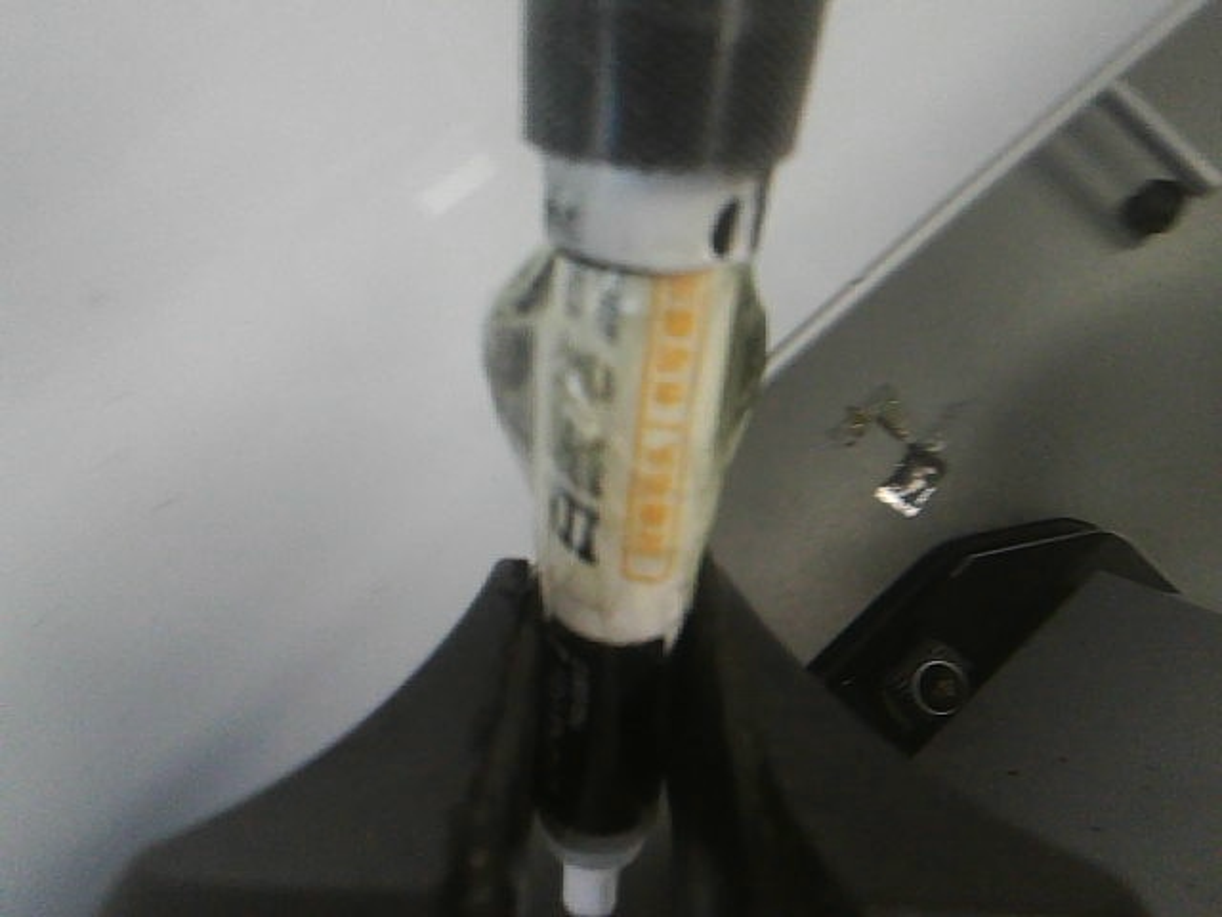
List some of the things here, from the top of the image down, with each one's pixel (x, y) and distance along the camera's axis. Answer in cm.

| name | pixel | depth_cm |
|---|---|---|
| black plastic part | [661, 85] | 6.7 |
| black plastic part | [1154, 209] | 120.4 |
| small silver metal part | [600, 213] | 7.4 |
| small silver metal part | [911, 486] | 115.2 |
| black plastic part | [980, 597] | 97.5 |
| black plastic part | [600, 763] | 10.8 |
| black plastic part | [781, 803] | 7.1 |
| black plastic part | [424, 809] | 6.6 |

